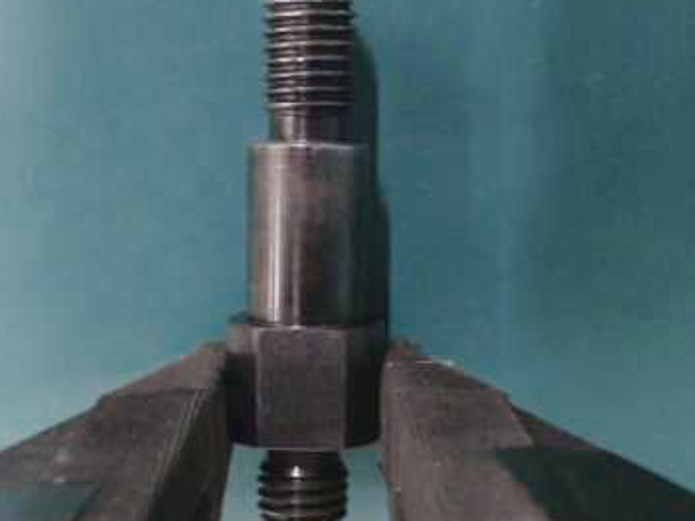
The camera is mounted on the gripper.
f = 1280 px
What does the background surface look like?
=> A plain blue-green surface
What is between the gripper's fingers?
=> A dark metal threaded part
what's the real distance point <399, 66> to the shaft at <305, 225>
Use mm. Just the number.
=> 24
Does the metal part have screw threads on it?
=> Yes, at both ends
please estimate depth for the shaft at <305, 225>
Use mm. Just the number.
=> 165
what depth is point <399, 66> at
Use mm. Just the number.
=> 165
